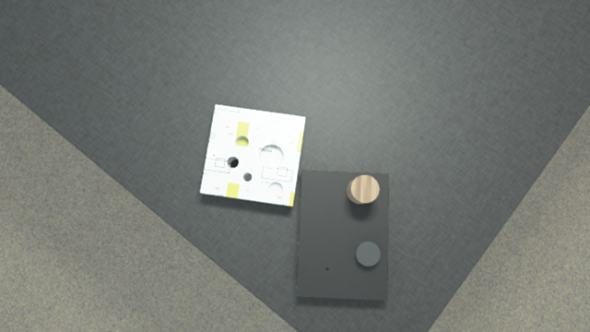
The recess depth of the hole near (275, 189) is 0.7 cm.
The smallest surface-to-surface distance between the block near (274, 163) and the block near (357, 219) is 0.6 cm.
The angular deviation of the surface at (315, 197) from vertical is 90 deg.
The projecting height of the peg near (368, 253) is 1.3 cm.
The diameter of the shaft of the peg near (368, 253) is 3.5 cm.
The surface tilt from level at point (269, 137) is 0 deg.
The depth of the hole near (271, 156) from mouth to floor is 1.0 cm.
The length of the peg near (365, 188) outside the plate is 4.5 cm.
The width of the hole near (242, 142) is 2.1 cm.
